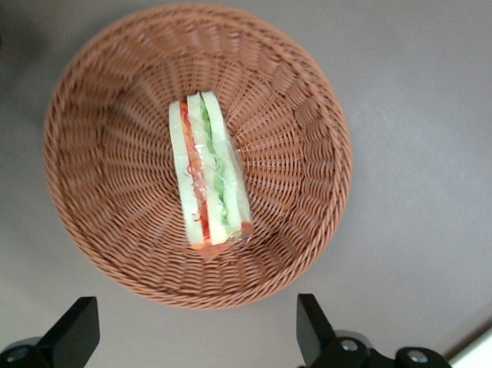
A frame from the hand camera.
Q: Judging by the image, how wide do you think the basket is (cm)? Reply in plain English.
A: Maybe 28.9 cm.
